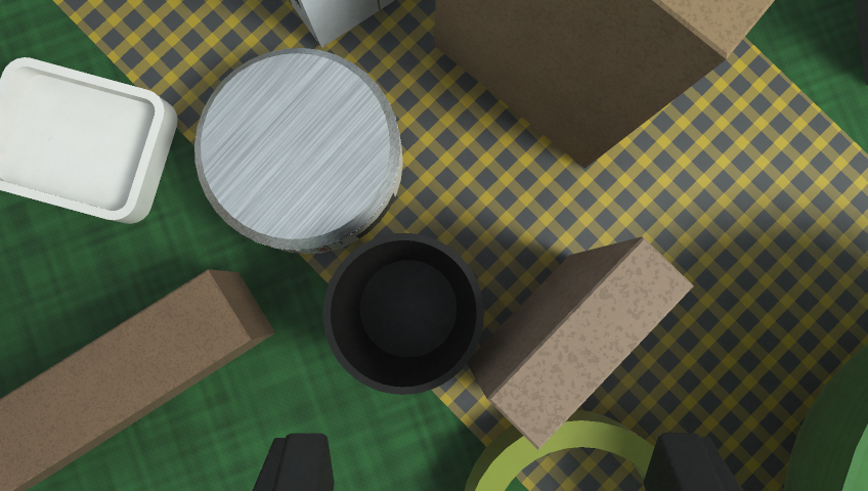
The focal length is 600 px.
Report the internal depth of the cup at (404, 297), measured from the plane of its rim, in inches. 2.2 inches
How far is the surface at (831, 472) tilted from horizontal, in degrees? 84°
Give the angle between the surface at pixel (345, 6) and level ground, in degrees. 90°
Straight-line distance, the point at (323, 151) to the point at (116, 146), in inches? 4.2 inches
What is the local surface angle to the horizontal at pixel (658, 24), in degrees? 90°
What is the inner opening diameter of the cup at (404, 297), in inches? 2.1 inches
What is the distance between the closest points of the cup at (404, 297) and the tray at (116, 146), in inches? 4.0 inches
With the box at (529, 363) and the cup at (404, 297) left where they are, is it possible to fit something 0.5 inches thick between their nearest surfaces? no
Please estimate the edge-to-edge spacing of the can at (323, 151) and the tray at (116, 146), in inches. 0.9 inches
